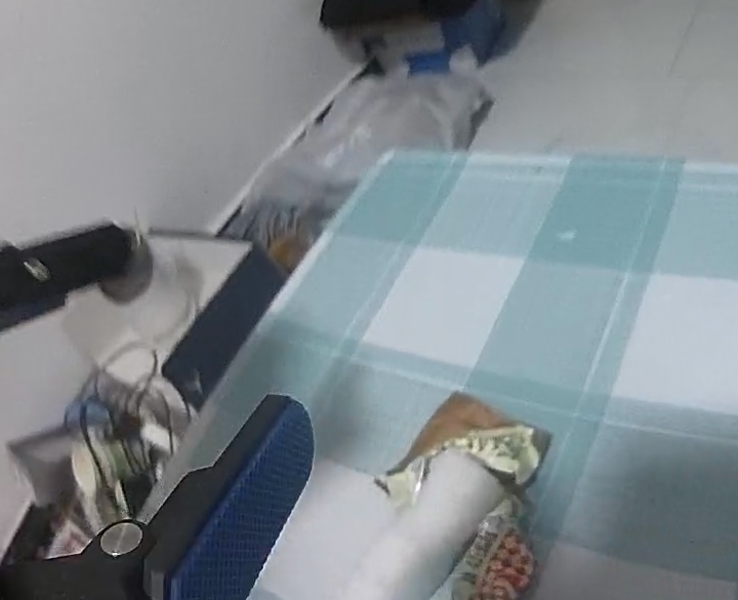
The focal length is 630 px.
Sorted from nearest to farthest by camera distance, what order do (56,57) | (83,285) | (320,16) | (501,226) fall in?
(83,285) < (501,226) < (56,57) < (320,16)

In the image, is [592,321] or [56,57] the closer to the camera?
[592,321]

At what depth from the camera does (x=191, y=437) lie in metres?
0.371

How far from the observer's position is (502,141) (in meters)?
1.143

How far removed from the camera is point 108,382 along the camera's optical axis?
39.95 inches

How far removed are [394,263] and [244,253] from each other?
1.776 feet

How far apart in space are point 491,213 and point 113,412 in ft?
2.627

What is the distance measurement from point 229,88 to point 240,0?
182mm

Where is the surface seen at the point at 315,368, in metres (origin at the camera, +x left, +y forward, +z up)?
(0.031, 0.358, -0.039)

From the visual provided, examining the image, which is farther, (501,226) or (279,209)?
(279,209)

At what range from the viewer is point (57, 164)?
988mm

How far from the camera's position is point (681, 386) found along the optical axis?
0.244 metres

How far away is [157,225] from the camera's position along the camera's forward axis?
3.793ft

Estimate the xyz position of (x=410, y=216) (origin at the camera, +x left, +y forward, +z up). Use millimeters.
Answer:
(-26, 402, 53)

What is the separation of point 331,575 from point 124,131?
0.996 metres

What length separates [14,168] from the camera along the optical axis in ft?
3.061

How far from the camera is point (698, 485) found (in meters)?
0.214

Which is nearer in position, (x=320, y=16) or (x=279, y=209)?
(x=279, y=209)

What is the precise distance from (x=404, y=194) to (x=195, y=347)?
0.507m

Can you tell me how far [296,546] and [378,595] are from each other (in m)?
0.076

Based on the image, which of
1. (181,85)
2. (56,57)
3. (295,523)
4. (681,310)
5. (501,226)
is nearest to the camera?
(681,310)

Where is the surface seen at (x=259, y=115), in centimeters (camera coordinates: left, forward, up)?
(24.1, 127.2, 37.1)

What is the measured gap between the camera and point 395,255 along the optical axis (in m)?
0.385
